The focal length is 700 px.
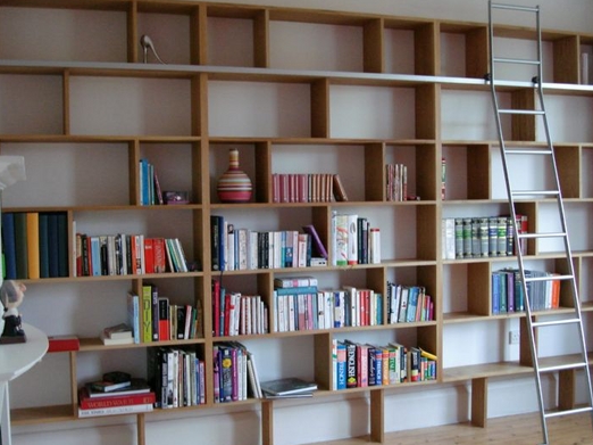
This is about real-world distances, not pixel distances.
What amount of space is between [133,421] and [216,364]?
0.59 metres

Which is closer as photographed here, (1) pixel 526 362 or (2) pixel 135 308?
(2) pixel 135 308

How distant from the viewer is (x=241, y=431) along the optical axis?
4165mm

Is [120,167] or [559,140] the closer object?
[120,167]

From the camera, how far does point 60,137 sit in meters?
3.64

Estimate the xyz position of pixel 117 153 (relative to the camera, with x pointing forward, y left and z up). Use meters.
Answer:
(3.98, 1.02, 0.39)

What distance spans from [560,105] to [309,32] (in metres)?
1.89

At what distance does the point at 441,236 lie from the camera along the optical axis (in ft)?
14.2

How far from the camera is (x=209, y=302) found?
12.7 ft

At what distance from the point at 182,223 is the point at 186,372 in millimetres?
857

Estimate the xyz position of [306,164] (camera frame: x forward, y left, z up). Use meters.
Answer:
(4.30, -0.06, 0.36)

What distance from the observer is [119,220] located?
3971 millimetres

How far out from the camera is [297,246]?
13.3 feet

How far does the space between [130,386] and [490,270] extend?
2.31 m

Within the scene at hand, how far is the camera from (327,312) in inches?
163

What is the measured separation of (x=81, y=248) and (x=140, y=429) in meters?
1.05

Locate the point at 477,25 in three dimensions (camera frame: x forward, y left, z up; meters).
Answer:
(4.40, -1.14, 1.24)

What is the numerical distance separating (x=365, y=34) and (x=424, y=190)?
1045 millimetres

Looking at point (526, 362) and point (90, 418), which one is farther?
point (526, 362)

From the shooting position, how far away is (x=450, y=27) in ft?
14.6

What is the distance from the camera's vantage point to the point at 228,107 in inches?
164
